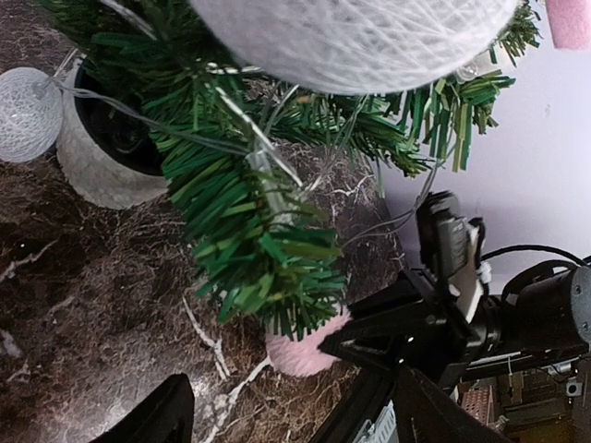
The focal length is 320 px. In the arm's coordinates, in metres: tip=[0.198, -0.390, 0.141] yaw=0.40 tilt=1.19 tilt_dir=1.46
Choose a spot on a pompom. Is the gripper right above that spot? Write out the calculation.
Pompom: pixel (298, 359)
Spot straight below the gripper: (134, 378)
Gap right in the image ≈ 0.091 m
Gap up in the image ≈ 0.021 m
Image right, in the arm's axes = (cos(yaw), sin(yaw)) = (cos(0.40), sin(0.40)) = (0.921, 0.389)
Image up, in the arm's axes = (-sin(yaw), cos(yaw)) = (-0.389, 0.921)
Move = gap right × image right + gap up × image up = 0.091 × (0.921, 0.389) + 0.021 × (-0.389, 0.921) = (0.076, 0.055) m
New position = tip + move = (0.198, -0.390) + (0.076, 0.055) = (0.274, -0.335) m
Distance to move = √(0.076² + 0.055²) = 0.094 m
Lined up (within 0.02 m)? 0.094 ≥ 0.02, so no
